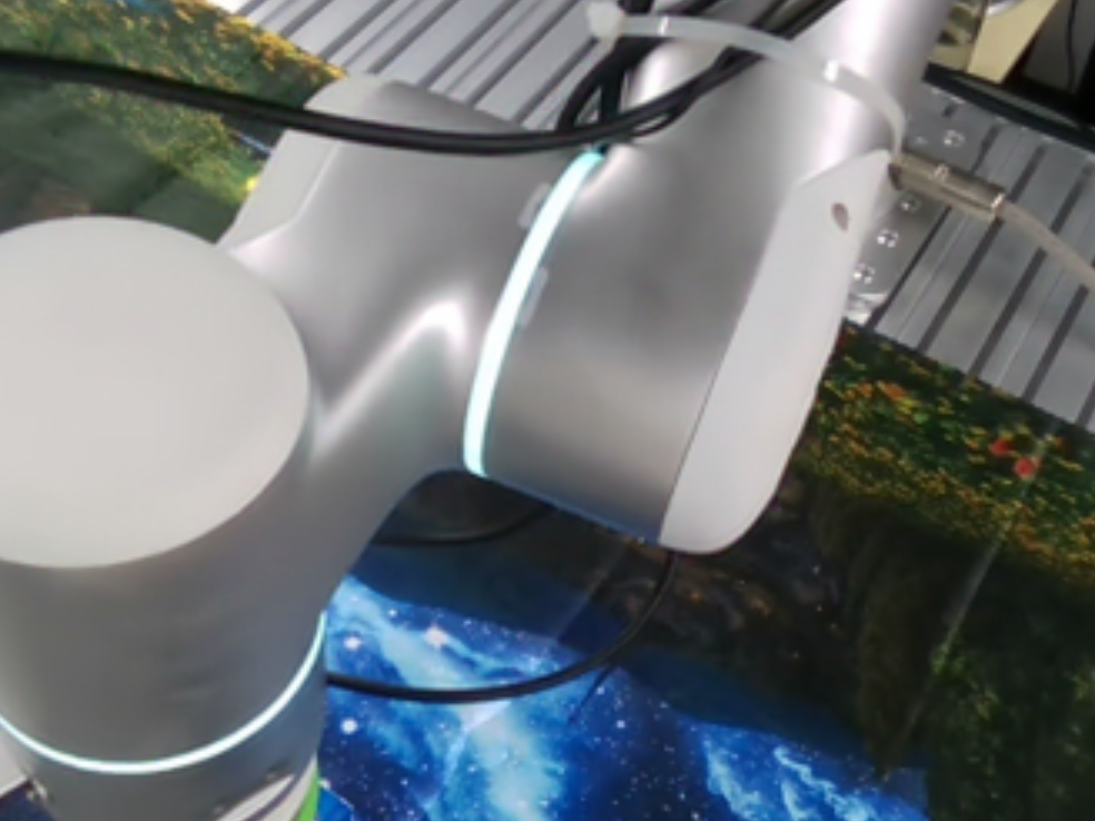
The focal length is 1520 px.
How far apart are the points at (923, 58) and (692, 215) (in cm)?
9.1
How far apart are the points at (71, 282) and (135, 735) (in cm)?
13.6
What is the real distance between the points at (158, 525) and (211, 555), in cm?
2.2
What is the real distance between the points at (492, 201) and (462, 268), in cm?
2.6
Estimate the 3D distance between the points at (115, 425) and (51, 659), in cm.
8.5
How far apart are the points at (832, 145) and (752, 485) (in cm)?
9.6
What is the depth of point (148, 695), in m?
0.371
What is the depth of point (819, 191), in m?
0.409
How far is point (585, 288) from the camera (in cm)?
39.9
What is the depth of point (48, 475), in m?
0.294
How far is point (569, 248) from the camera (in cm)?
40.3
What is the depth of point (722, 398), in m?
0.394
